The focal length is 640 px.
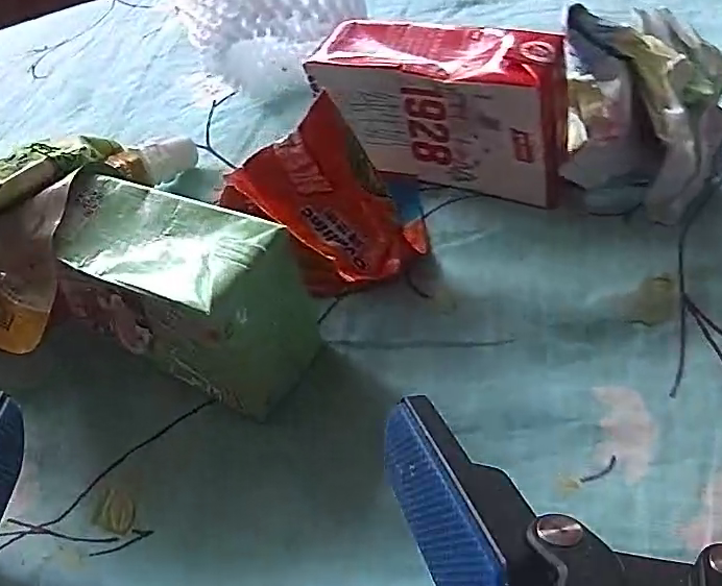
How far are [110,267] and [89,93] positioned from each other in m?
0.216

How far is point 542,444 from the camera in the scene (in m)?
0.154

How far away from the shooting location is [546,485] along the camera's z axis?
147 mm

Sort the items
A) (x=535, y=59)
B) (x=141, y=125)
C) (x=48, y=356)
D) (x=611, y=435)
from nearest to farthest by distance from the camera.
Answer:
(x=611, y=435) < (x=535, y=59) < (x=48, y=356) < (x=141, y=125)

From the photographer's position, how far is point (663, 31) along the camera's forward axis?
0.168 metres

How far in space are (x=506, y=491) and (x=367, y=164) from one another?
11.5cm

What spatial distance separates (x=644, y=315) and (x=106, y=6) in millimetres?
424

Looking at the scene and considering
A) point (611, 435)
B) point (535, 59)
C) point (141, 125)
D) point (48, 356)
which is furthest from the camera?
point (141, 125)

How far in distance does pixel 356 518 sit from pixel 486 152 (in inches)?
4.61

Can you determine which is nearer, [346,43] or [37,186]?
[37,186]

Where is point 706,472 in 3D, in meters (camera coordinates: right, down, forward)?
(0.087, 0.044, 0.138)

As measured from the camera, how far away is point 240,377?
163 mm

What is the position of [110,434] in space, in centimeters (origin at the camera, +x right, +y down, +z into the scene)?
(-7.4, 4.4, 18.0)

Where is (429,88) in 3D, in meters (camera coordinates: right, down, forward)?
(0.023, -0.063, 0.196)

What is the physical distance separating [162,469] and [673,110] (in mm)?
176

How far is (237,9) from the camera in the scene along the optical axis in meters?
0.236

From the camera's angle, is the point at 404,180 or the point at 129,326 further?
the point at 404,180

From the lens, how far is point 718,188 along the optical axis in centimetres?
18.8

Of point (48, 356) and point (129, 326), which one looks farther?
point (48, 356)

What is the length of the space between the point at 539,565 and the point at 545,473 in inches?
2.91

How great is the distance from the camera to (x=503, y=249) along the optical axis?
195 millimetres

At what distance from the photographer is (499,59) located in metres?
0.184

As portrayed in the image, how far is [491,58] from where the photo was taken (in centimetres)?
18.5
